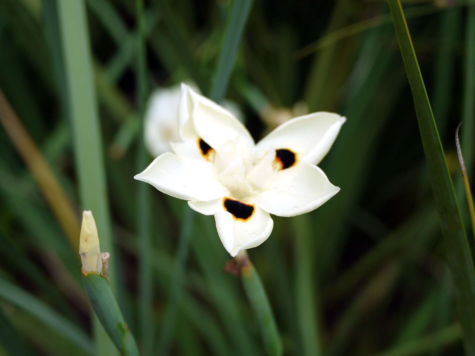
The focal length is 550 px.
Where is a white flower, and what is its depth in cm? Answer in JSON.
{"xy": [244, 168], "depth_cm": 13.7}
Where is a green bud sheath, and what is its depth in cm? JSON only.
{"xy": [110, 315], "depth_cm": 12.1}
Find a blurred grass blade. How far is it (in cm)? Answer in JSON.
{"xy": [144, 191], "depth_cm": 19.3}
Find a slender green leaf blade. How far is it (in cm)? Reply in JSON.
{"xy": [91, 186], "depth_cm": 16.7}
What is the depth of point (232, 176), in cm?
13.4
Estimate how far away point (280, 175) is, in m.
0.135
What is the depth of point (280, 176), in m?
0.134
